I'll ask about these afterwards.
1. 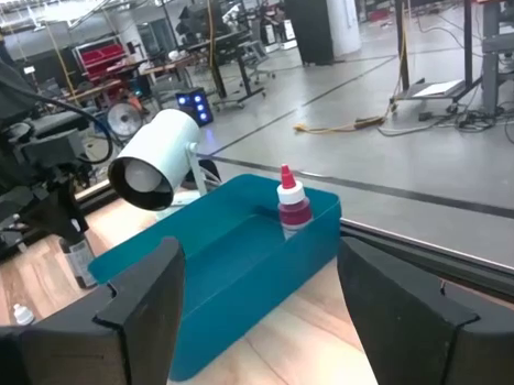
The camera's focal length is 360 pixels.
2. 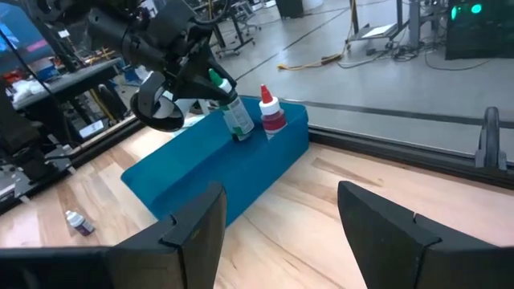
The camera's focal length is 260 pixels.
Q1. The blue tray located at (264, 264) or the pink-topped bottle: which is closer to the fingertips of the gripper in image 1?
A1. the blue tray

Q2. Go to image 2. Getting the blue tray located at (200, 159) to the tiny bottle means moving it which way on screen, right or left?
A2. left

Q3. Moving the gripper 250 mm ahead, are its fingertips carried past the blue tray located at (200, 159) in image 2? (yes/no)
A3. no

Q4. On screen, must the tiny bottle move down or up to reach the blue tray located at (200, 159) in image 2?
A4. up

